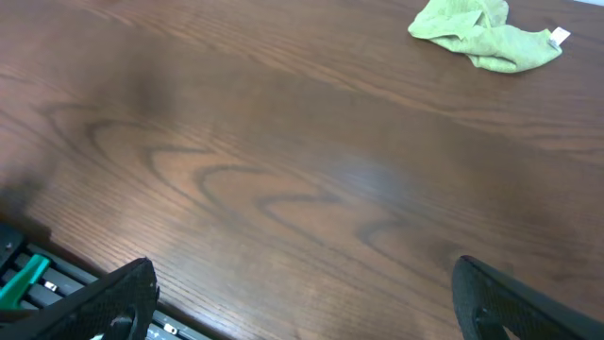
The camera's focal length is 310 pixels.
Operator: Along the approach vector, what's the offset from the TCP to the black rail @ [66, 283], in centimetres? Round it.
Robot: The black rail @ [66, 283] is 19 centimetres ahead.
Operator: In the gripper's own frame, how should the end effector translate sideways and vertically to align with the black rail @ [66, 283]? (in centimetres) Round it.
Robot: It's 27 centimetres to the left and 20 centimetres down in the gripper's frame.
